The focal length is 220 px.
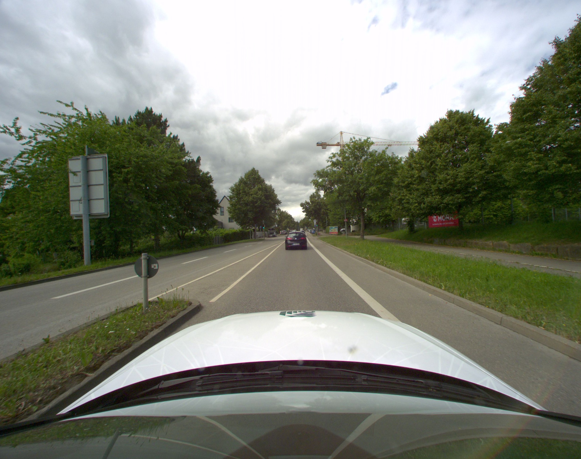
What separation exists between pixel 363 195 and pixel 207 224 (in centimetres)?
2051

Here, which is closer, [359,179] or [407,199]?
[407,199]

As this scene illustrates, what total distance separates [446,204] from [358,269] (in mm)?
14164

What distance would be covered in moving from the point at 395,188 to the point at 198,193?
20183 millimetres

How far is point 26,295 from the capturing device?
6.21 metres

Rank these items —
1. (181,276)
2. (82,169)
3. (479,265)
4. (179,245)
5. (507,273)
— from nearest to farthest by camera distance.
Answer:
(507,273) < (479,265) < (181,276) < (82,169) < (179,245)

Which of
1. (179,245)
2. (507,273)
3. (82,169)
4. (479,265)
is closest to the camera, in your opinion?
(507,273)

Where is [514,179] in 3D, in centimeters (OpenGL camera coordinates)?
(1018, 224, -1008)

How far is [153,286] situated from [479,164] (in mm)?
19150

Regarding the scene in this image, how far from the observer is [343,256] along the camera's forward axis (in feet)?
39.6

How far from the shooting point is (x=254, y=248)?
63.8 feet

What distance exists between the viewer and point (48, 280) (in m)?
8.74

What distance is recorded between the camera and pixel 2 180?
13.2 metres

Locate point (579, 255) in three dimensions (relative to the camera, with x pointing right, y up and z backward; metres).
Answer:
(12.70, -1.21, -9.68)

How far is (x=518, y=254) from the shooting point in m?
11.8

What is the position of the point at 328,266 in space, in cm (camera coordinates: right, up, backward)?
(138, -153, -878)

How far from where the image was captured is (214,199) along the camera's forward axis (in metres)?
29.7

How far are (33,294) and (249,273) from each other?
6.15 m

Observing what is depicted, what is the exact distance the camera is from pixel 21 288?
7381 mm

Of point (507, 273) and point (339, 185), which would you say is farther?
point (339, 185)

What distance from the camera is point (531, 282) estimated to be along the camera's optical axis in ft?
14.9

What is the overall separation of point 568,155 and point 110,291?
19.2m

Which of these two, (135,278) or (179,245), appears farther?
(179,245)
